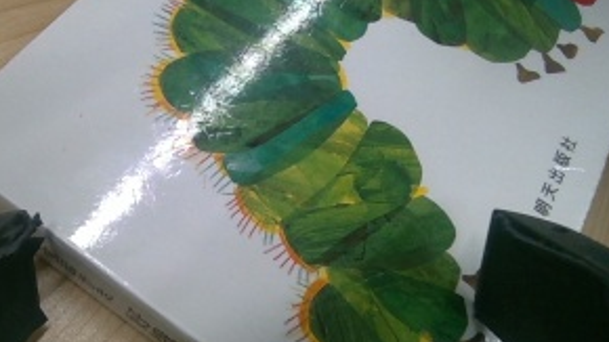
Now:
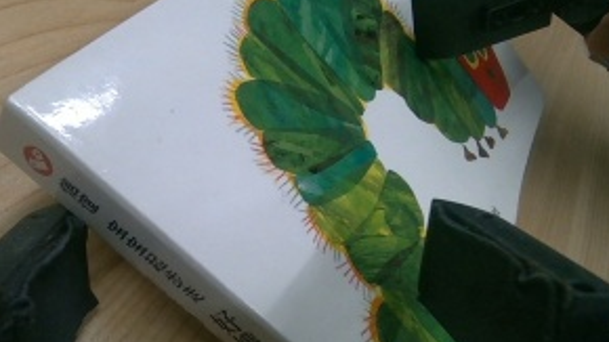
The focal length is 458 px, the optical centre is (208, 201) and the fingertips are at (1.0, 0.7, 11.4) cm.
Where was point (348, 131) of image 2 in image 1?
[315, 85]
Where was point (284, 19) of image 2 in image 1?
out of view
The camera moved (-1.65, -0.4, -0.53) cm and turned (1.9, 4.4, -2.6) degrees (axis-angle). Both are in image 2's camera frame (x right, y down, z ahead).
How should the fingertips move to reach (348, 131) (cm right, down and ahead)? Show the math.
Match in image 1: (315, 85)
Lens distortion: small
With the camera's turn undone = (315, 85) rotated by (-1.9, -4.4, 2.6) degrees = (283, 107)
Parallax in x = 283 − 348 = -65 px
Pixels from centre = 283 − 208 = 75 px
Depth = (focal length × move right − pixels from centre × move ahead) / parallax = (458 × (-1.65) − 75 × (-0.53)) / (-65) = (-755.7 − (-39.75)) / (-65) = -715.95 / (-65) = 11.0 cm
Right of the camera = (x − centre x) × depth / focal length = (348 − 208) × 11.0 / 458 = 3.4 cm
Down from the camera = (y − centre y) × depth / focal length = (131 − 201) × 11.0 / 458 = -1.7 cm
Offset = (right, down, depth) − fingertips = (3.4, -1.7, 11.0) − (1.0, 0.7, 11.4) = (2.4, -2.4, -0.4) cm
Between the fingers? no
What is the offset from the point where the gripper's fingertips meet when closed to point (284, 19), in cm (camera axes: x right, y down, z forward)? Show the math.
Match in image 1: out of view, so can't triangulate
Estimated depth ≈ 11.2 cm
Right of the camera = (x − centre x) × depth / focal length = (284 − 208) × 11.2 / 458 = 1.9 cm
Down from the camera = (y − centre y) × depth / focal length = (19 − 201) × 11.2 / 458 = -4.5 cm
Offset = (right, down, depth) − fingertips = (1.9, -4.5, 11.2) − (1.0, 0.7, 11.4) = (0.9, -5.2, -0.2) cm
Between the fingers? no
